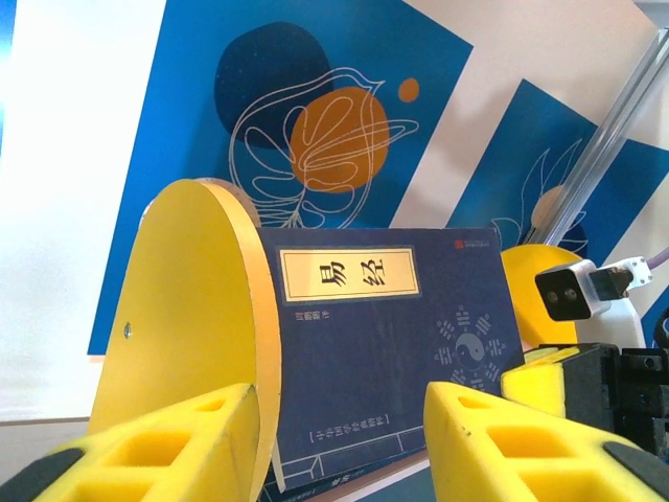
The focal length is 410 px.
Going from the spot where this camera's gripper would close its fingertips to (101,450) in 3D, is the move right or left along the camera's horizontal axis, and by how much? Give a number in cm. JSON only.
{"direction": "left", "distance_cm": 3.8}

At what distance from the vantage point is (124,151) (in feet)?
1.621

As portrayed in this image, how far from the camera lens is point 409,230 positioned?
0.895 ft

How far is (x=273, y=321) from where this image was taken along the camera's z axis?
17.2 centimetres

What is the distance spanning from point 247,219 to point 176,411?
12.7cm

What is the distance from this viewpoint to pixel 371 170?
65.2 cm

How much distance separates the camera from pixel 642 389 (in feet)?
0.854

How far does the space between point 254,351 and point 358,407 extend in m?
0.080

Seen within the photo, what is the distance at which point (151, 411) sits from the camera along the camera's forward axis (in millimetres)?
244

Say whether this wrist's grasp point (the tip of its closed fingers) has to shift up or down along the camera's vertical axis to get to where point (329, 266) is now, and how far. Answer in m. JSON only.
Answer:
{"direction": "up", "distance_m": 0.026}

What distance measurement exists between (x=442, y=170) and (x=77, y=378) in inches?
26.42

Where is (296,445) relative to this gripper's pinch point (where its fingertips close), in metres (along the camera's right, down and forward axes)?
(-0.020, 0.056, 0.098)

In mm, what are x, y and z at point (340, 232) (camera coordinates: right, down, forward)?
(3, -11, 250)

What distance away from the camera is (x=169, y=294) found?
0.779 ft

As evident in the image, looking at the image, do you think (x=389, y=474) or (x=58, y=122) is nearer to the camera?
(x=389, y=474)

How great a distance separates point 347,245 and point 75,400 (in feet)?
2.007

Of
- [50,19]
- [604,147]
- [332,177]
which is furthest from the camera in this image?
[604,147]

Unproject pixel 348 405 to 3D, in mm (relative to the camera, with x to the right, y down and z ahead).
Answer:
(7, 81, 215)

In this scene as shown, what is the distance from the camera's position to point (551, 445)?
6.7cm

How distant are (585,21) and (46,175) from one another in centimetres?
83.4

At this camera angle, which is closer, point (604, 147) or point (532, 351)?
point (532, 351)

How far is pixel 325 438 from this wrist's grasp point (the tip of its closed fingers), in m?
0.122

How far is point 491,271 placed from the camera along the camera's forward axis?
0.293 m

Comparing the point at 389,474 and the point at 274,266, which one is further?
the point at 389,474

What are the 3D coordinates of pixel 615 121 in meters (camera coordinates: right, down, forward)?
(0.550, -0.252, 0.799)

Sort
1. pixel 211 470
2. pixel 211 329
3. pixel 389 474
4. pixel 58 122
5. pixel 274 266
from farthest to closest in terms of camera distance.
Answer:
pixel 58 122, pixel 389 474, pixel 274 266, pixel 211 329, pixel 211 470
